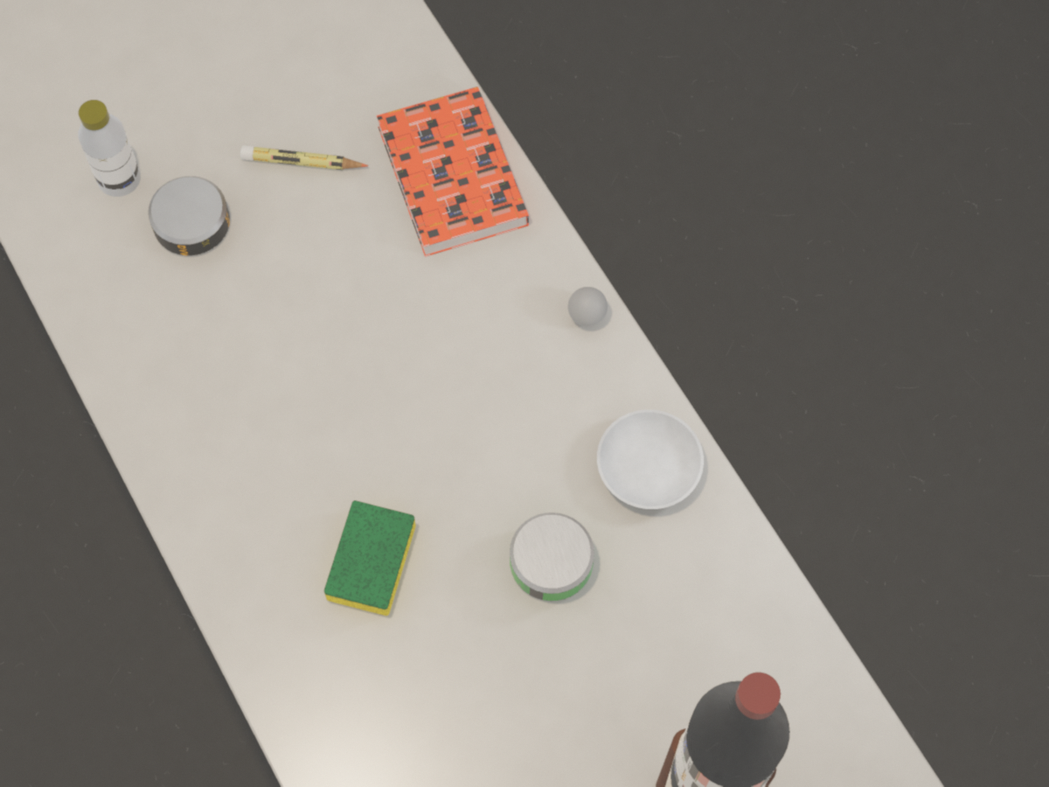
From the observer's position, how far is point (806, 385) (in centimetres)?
259.9

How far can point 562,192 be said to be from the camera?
272.6 cm

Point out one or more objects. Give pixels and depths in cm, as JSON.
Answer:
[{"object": "bowl", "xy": [649, 459], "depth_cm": 184.0}, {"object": "book", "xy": [452, 171], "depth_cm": 195.3}]

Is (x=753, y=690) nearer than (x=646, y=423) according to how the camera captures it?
Yes

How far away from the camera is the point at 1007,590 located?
8.122 feet

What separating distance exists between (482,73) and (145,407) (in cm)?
113.2

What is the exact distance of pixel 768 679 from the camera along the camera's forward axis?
1249 mm

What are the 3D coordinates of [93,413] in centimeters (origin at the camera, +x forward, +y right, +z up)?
(186.1, -45.4, -2.1)

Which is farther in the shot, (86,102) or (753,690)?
(86,102)

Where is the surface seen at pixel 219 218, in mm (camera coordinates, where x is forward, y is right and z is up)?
(1916, -330, 190)

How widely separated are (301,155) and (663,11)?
106.9 cm

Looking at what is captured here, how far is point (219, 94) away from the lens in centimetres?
201.9

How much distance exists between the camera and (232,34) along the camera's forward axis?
6.733ft

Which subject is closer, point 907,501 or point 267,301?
point 267,301

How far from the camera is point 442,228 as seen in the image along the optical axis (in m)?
1.924

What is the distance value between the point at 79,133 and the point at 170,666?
2.786 feet

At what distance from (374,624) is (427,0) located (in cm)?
139.8

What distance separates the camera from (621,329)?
1.904 m
